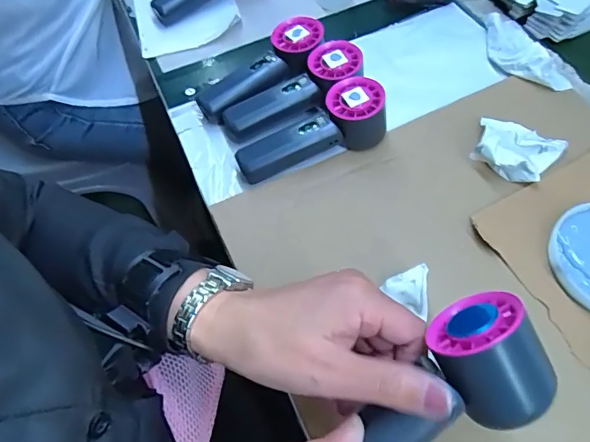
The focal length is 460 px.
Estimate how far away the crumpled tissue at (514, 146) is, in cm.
44.7
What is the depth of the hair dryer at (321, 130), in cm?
44.9
